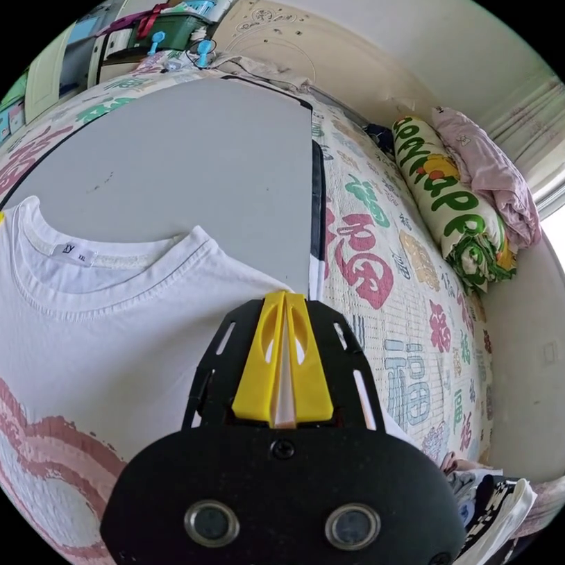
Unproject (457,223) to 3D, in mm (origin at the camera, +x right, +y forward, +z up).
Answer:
(856, 719, 317)

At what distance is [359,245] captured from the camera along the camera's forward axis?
0.462 m

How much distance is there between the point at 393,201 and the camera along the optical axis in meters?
0.807

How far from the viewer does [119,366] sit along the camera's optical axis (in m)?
0.150

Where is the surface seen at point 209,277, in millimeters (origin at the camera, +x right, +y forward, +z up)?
(-93, 243, 7)

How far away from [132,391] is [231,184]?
0.356 m

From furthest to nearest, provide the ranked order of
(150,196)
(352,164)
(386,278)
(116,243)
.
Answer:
(352,164) → (386,278) → (150,196) → (116,243)

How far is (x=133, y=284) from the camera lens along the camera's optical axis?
193 millimetres

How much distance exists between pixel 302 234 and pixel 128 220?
0.290 metres

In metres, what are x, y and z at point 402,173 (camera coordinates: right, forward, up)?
(0.893, 1.199, 0.845)

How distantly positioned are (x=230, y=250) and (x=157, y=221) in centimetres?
11.8

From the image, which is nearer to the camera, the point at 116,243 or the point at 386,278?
the point at 116,243

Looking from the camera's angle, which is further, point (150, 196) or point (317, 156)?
point (317, 156)

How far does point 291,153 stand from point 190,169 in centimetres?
30.8

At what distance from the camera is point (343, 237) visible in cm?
44.6

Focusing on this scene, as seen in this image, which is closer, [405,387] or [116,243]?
[116,243]

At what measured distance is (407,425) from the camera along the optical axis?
0.977 ft

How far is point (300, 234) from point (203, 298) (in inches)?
8.32

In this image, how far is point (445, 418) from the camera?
0.361m

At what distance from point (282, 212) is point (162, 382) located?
0.329m

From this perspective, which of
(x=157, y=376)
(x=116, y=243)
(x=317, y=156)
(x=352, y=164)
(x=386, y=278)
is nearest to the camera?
(x=157, y=376)

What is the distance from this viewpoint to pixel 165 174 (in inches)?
11.47

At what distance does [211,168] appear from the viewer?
34.1 centimetres
